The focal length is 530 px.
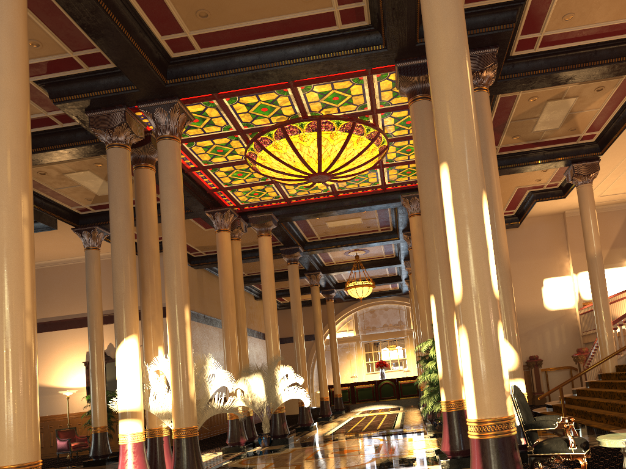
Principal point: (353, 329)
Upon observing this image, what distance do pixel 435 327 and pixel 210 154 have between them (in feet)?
20.4

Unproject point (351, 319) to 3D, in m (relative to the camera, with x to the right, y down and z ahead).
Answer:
(-0.21, -0.56, 29.74)

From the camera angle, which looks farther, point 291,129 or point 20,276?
point 291,129

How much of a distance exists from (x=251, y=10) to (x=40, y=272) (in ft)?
45.6

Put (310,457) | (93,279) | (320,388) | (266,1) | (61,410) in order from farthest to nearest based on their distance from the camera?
1. (320,388)
2. (61,410)
3. (93,279)
4. (310,457)
5. (266,1)

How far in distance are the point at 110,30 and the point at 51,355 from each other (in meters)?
13.2

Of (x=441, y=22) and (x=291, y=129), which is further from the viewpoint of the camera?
(x=291, y=129)

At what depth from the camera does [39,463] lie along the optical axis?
453 centimetres

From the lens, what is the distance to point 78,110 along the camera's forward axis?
8140mm

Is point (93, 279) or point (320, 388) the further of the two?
point (320, 388)

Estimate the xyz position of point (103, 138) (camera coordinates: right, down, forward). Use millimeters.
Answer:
(-3970, -2985, 8309)

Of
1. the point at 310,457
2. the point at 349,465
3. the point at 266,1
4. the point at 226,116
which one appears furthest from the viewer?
the point at 310,457

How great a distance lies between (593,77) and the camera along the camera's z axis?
28.8 ft

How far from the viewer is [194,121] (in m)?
9.36

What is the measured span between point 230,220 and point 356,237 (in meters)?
5.53

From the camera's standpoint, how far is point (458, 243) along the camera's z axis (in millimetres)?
4155

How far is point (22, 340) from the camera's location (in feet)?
14.8

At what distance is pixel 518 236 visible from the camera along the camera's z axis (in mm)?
18187

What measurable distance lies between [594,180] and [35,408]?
15.0 metres

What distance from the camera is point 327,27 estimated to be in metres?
7.32

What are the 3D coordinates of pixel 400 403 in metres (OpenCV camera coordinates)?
(2.23, 3.56, 25.22)

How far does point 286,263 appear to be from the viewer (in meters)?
20.5

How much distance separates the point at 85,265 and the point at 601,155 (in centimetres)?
1264
